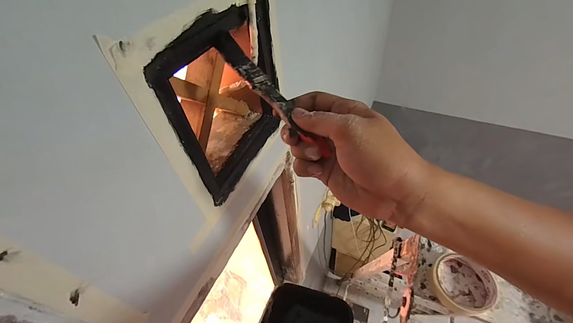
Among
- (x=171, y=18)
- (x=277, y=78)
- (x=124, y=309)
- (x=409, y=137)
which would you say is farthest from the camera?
(x=409, y=137)

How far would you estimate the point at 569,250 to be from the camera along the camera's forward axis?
19.5 centimetres

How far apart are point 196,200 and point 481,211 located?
0.941 feet

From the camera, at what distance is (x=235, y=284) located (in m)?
2.004

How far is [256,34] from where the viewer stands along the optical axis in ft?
1.074

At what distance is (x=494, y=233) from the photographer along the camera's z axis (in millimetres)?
199

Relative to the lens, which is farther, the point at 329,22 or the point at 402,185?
the point at 329,22

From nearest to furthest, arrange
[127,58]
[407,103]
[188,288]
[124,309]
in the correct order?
[127,58] < [124,309] < [188,288] < [407,103]

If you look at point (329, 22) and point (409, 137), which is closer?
point (329, 22)

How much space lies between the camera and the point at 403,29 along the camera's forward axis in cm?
164.5

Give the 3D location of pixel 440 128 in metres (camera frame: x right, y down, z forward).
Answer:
(1.194, -0.258, 1.980)

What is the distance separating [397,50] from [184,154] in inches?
73.63

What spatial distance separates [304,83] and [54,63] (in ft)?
1.564

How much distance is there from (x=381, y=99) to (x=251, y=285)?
182.2 centimetres

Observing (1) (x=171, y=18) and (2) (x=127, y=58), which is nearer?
(2) (x=127, y=58)

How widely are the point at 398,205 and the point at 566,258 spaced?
0.130 m

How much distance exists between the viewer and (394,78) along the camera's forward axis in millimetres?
1882

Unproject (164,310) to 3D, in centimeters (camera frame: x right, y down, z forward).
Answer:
(-15.0, 18.3, 31.5)

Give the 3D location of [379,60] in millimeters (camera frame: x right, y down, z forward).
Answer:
(669, -723, 1832)

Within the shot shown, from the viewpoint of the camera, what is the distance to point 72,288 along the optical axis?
0.199 meters

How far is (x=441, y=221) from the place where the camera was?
203mm

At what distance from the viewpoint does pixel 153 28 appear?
20.3 cm

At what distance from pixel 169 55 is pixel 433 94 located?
2006 millimetres
